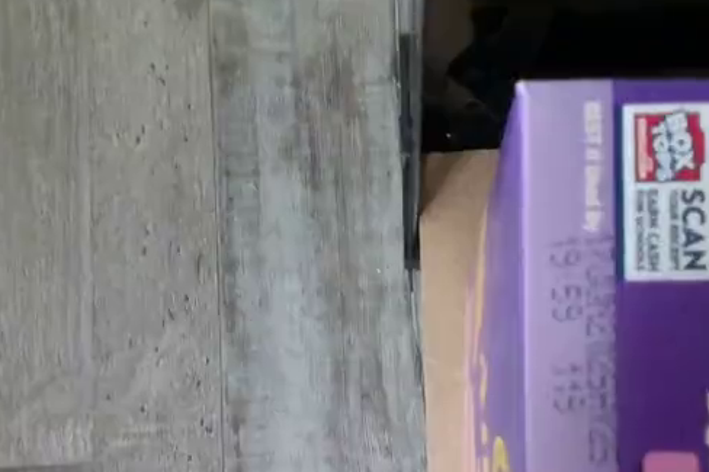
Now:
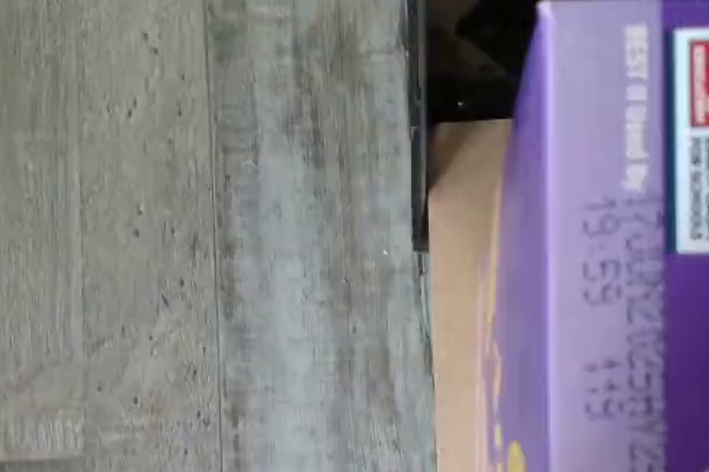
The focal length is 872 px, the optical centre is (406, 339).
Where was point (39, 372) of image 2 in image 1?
[51, 382]
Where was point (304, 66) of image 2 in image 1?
[302, 96]
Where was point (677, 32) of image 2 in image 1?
[625, 107]
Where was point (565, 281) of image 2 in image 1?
[538, 302]
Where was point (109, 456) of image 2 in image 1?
[117, 462]
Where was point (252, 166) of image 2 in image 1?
[253, 189]
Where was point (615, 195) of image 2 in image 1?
[576, 235]
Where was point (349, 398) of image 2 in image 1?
[344, 407]
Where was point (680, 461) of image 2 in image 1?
[628, 445]
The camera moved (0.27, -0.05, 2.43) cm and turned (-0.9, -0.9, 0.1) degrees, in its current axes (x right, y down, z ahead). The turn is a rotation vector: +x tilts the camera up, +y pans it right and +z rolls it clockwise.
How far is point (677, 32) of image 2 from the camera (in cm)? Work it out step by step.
In image 1: (625, 107)
Lens distortion: small
Corrected for the turn = (625, 107) rotated by (0.9, 0.9, -0.1) degrees = (640, 91)
Disparity in y = 91 - 32 = 59 px
Pixels from centre = 91 - 339 = -248 px
Depth = (focal length * move down - pixels from centre * move ahead) / disparity = (872 * (-0.05) - (-248) * 2.43) / 59 = (-43.6 - (-602.64)) / 59 = 559.04 / 59 = 9.5 cm
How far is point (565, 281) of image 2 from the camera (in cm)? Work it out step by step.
In image 1: (538, 302)
Lens distortion: small
Corrected for the turn = (538, 302) rotated by (0.9, 0.9, -0.1) degrees = (552, 288)
Disparity in x = 552 - 565 = -13 px
Pixels from centre = 552 - 406 = 146 px
Depth = (focal length * move right - pixels from centre * move ahead) / disparity = (872 * 0.27 - 146 * 2.43) / (-13) = (235.44 - 354.78) / (-13) = -119.34 / (-13) = 9.2 cm
